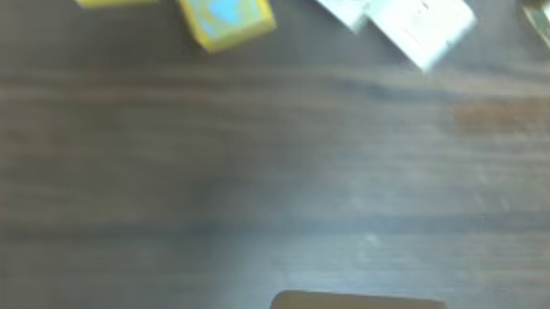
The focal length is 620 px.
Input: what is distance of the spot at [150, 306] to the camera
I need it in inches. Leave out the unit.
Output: 12.2
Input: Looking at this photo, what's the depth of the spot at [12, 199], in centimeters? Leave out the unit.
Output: 29.3
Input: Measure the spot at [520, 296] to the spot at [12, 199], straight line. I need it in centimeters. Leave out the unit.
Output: 24.9
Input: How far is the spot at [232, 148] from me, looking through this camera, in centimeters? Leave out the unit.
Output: 28.2
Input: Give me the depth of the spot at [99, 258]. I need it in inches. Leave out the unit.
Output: 11.9
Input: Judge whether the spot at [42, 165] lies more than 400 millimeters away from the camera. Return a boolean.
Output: False
